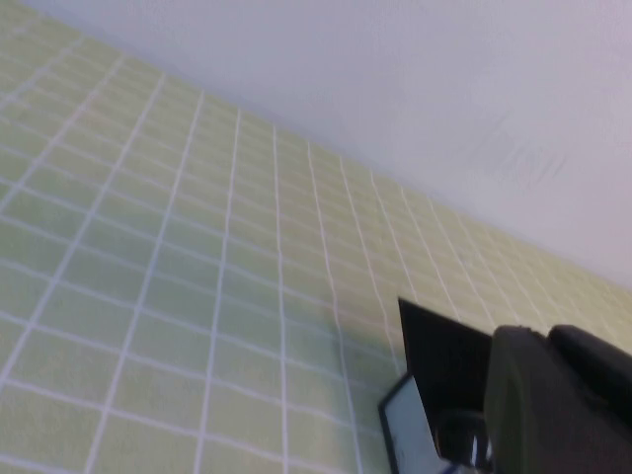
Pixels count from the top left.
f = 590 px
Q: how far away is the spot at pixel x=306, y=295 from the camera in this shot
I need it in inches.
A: Maybe 18.0 inches.
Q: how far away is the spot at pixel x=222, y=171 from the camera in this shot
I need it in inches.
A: Maybe 22.3 inches.
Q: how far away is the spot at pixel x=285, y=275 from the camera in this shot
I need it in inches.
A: Maybe 18.4 inches.
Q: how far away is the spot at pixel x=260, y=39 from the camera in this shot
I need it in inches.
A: Maybe 27.1 inches.
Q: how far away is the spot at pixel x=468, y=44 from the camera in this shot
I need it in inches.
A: Maybe 27.5 inches.
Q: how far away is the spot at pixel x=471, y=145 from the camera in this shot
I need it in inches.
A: Maybe 30.7 inches.
